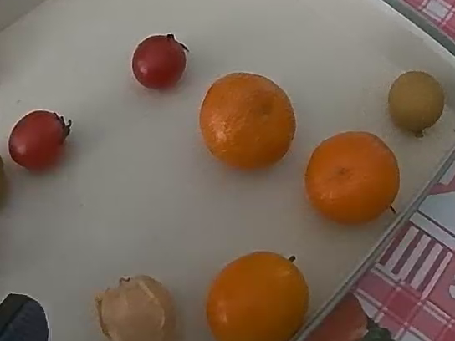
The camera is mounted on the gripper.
how wide would u say the small orange at 245,109 is
In m, please. Answer: 0.036 m
camera to the small orange at 245,109 distance pls
In m, please. Answer: 0.190 m
